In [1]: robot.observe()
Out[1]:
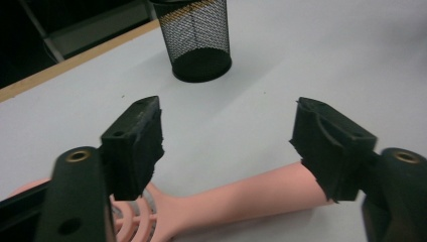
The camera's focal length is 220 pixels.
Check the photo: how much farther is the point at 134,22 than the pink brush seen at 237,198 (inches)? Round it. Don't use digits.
sixty-two inches
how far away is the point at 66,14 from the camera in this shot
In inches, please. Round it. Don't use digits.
fifty-six inches
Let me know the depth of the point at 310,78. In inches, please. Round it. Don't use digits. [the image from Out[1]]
ten inches
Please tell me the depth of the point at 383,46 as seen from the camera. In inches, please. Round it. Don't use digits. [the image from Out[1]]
eleven inches
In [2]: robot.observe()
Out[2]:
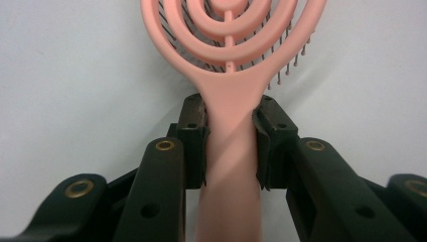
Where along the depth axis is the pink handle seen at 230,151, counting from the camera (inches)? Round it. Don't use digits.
three inches
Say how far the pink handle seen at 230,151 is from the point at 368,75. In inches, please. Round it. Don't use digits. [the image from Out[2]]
four inches
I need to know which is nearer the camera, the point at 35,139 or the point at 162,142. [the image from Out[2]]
the point at 162,142
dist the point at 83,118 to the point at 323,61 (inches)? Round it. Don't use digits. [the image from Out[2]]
five inches
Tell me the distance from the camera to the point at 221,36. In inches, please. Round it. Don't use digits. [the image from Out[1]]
ten inches
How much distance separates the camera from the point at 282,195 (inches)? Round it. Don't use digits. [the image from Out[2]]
four inches
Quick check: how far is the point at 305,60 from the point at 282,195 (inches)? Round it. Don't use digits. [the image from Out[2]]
three inches
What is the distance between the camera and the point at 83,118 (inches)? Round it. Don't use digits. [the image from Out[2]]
five inches
